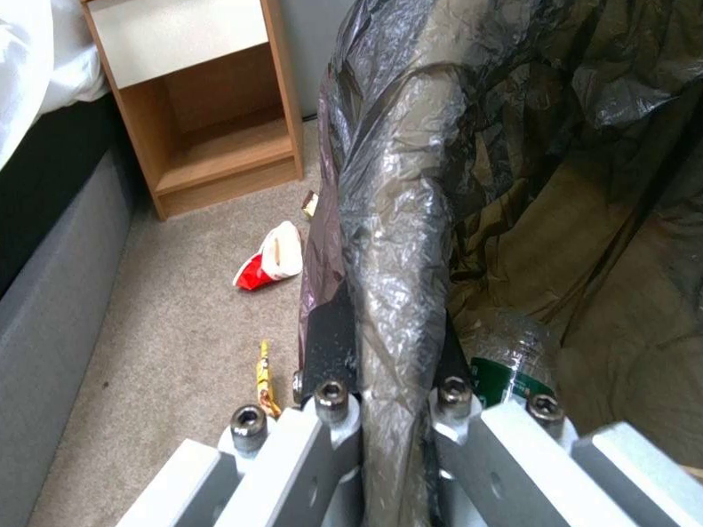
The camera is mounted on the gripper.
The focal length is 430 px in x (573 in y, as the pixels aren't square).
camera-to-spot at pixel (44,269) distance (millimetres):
585
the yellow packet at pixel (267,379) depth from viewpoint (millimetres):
644
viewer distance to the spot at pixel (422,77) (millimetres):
125
